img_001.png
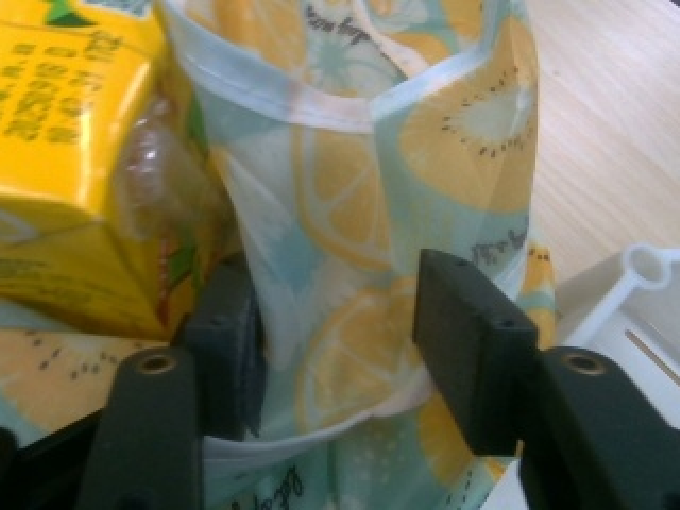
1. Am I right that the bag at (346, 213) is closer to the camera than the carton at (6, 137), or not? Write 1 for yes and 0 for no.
0
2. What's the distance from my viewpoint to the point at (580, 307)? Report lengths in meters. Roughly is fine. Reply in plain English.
Approximately 0.17 metres.
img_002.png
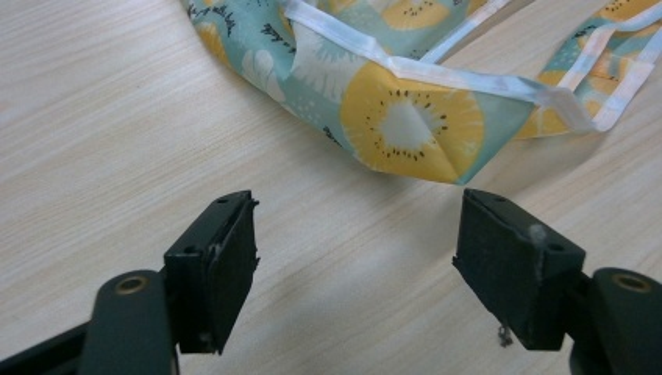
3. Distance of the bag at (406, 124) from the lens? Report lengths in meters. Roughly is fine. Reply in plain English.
It's 0.11 metres away.
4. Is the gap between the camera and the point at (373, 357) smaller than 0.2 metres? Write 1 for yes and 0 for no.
1
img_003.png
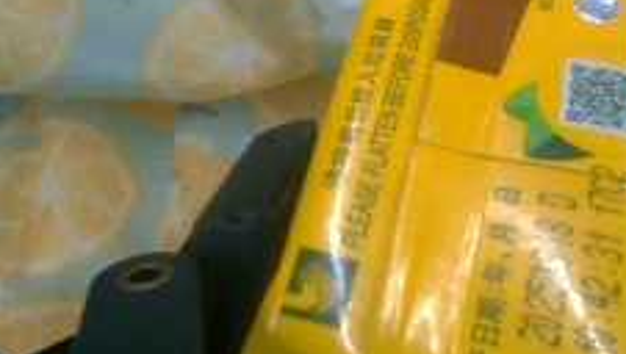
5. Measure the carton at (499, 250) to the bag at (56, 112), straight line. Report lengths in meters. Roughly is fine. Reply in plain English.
The distance is about 0.16 metres.
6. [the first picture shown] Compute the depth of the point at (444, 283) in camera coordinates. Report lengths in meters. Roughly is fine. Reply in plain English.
Somewhere near 0.09 metres.
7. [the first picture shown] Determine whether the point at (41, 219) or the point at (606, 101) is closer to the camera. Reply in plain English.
That would be the point at (41, 219).
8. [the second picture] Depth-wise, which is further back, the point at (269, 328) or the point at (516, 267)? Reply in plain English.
The point at (269, 328) is further away.
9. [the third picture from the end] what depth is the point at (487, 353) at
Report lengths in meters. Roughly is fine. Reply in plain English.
I'd say 0.07 metres.
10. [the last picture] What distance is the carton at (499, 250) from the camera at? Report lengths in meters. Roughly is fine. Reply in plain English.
The camera is 0.07 metres from the carton at (499, 250).
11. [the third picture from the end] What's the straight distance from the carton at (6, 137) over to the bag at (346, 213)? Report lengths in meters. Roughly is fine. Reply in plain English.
Approximately 0.06 metres.
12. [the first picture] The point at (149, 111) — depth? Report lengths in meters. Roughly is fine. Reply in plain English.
Estimated at 0.07 metres.
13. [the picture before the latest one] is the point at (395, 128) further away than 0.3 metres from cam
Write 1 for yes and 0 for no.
0
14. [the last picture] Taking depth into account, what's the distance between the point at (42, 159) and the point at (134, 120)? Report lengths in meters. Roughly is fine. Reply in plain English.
approx 0.03 metres
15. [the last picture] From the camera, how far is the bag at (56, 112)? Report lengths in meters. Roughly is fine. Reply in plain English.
Around 0.19 metres.
